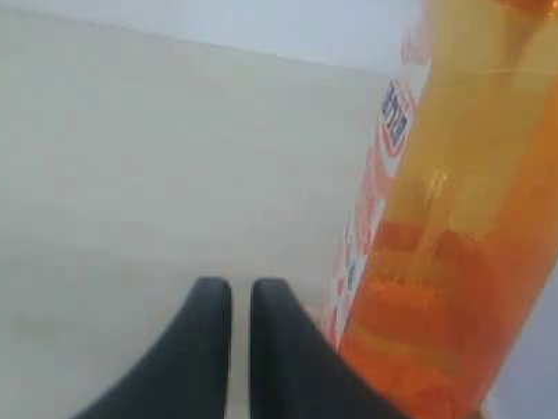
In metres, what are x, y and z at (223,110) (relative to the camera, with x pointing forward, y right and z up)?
(0.528, -0.043, 0.077)

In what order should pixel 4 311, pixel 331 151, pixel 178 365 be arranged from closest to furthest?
1. pixel 178 365
2. pixel 4 311
3. pixel 331 151

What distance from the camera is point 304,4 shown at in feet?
1.870

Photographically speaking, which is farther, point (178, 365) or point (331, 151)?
point (331, 151)

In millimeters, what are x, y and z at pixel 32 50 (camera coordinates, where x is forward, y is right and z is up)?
(559, -205, 132)

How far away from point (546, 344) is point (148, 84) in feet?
1.130

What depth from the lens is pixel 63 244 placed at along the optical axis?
15.07 inches

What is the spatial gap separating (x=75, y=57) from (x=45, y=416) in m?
0.345

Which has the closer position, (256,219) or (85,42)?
(256,219)

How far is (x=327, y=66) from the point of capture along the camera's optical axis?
2.036 feet

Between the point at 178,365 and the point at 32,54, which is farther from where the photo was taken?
the point at 32,54

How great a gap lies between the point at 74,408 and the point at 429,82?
205 millimetres

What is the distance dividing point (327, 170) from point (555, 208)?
258mm

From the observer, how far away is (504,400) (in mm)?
345

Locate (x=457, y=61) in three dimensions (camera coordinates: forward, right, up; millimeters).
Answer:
(203, 53, 44)

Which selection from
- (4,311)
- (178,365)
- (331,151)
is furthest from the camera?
(331,151)

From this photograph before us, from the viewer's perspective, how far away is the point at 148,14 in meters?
0.581

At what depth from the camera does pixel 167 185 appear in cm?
43.8

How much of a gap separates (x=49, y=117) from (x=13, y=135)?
3.4 centimetres

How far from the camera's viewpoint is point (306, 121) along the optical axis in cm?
53.4

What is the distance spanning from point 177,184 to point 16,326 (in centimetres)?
14.3

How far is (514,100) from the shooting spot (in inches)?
8.12

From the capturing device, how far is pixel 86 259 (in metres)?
0.376
